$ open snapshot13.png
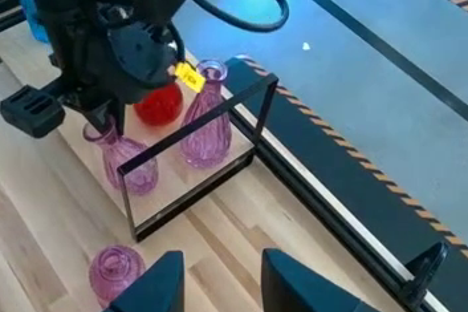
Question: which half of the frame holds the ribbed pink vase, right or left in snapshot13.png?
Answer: left

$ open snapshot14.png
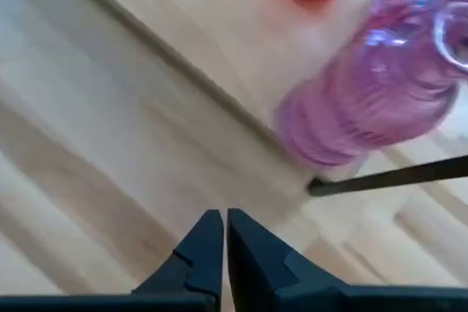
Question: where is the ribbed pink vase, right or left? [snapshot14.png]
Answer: right

